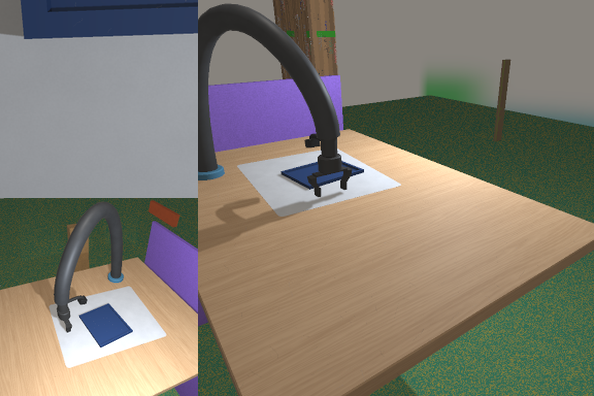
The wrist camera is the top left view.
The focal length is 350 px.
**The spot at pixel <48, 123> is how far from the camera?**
5 inches

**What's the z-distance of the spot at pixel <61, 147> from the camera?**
5 inches

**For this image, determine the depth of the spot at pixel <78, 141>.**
5 inches

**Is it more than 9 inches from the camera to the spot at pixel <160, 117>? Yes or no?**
no

